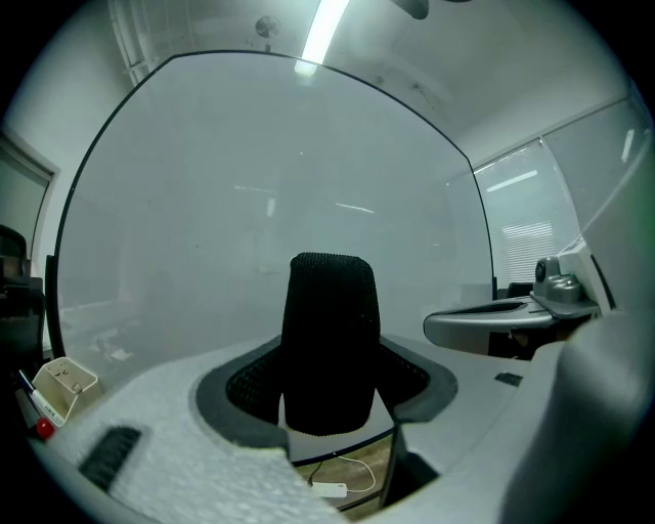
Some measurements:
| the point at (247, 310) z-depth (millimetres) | 150 |
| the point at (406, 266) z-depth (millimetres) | 236 |
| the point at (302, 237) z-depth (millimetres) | 180 |
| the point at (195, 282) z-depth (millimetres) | 132 |
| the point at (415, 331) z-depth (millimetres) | 231 |
